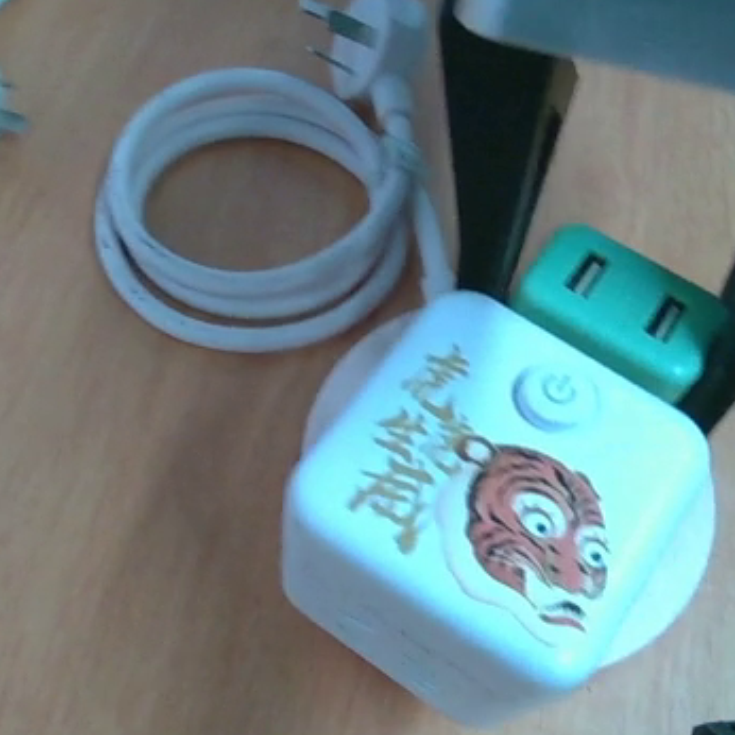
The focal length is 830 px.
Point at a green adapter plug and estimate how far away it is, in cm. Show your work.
Position in the image: (589, 292)
Edges: (535, 260), (703, 356)
Apparent size = sqrt((703 - 535)**2 + (356 - 260)**2) = 193 px
Physical size ~ 3.8 cm
Distance from the camera = focal length * physical size / apparent size = 830 * 3.8 / 193 = 16.3 cm
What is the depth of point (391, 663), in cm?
15.8
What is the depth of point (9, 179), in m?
0.27
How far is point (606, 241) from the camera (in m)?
0.17
